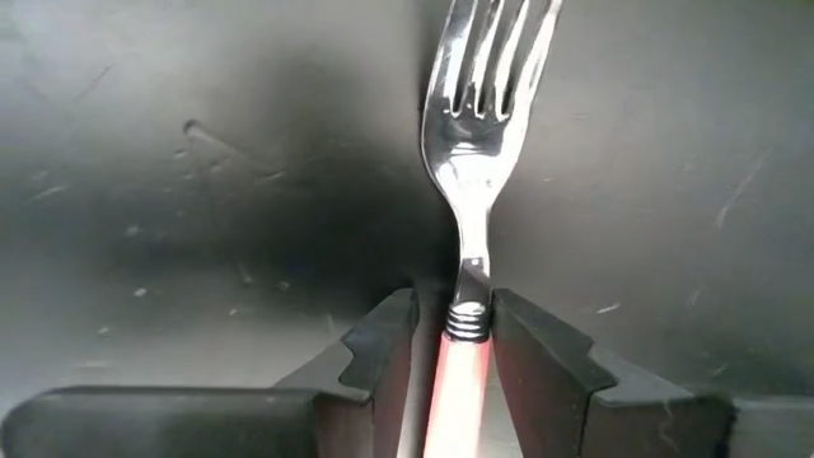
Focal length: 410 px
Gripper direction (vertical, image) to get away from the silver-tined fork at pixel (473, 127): down.
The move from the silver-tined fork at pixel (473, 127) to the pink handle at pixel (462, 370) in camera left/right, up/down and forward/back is 1 mm left, 52 mm down and 13 mm forward.
